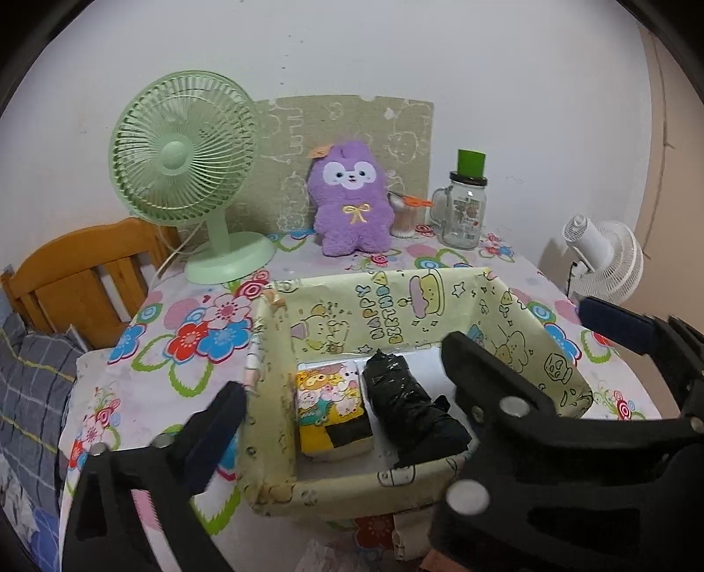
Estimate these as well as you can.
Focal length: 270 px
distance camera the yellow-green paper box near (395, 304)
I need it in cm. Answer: The depth is 22.3 cm.
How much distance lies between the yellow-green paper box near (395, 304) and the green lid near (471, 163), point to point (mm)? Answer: I get 343 mm.
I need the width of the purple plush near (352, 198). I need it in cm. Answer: 13.5 cm or so.
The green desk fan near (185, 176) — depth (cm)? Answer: Roughly 25.3 cm.
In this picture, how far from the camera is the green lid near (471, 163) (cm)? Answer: The green lid near (471, 163) sits about 39.1 cm away.
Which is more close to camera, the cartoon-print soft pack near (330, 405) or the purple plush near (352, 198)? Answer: Going with the cartoon-print soft pack.
